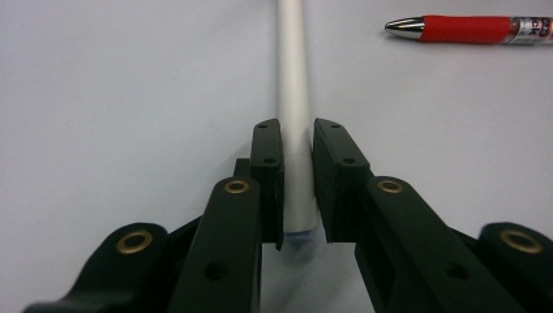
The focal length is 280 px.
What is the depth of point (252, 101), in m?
0.12
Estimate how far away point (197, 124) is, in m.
0.12
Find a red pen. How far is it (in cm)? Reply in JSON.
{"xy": [431, 29], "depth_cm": 13.2}
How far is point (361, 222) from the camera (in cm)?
7.6
